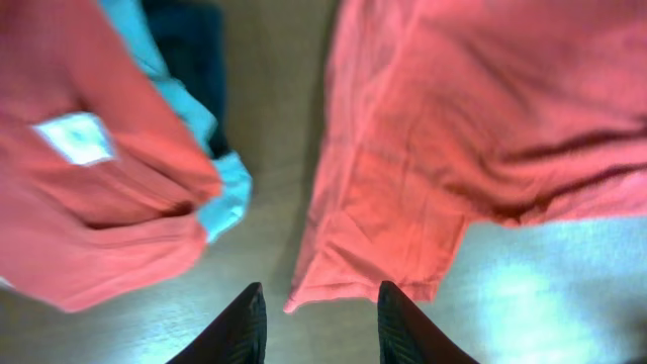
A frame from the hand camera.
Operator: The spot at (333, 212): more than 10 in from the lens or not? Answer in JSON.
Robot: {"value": true}
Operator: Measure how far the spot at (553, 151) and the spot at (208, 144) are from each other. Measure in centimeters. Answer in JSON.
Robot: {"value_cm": 35.4}
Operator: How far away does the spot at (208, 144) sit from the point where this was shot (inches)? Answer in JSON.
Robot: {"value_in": 12.1}
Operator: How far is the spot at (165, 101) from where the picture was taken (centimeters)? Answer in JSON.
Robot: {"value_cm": 23.5}
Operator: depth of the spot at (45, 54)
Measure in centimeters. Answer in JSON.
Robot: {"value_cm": 19.6}
